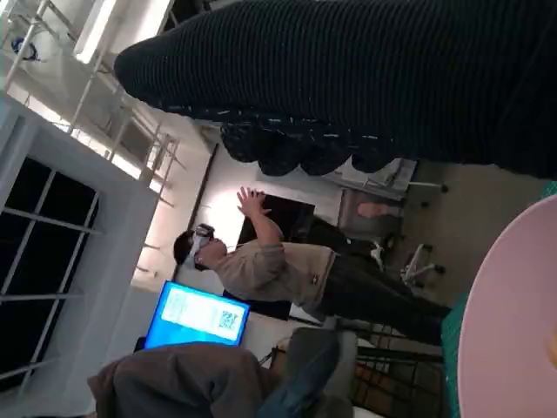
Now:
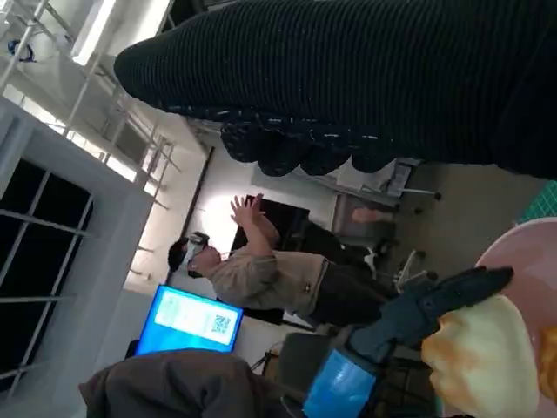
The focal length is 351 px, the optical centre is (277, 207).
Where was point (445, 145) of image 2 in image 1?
on the gripper
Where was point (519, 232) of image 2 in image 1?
[534, 212]
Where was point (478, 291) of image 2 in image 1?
moved
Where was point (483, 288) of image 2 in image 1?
moved
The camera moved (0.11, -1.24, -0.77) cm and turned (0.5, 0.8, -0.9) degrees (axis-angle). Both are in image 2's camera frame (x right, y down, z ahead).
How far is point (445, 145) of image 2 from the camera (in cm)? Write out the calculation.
Same point in image 1: it moves with the camera, so can't triangulate
Depth by eye ≈ 8.6 cm
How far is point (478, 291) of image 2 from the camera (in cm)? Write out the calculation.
Same point in image 1: it moved, so can't triangulate
Depth by eye ≈ 23.5 cm
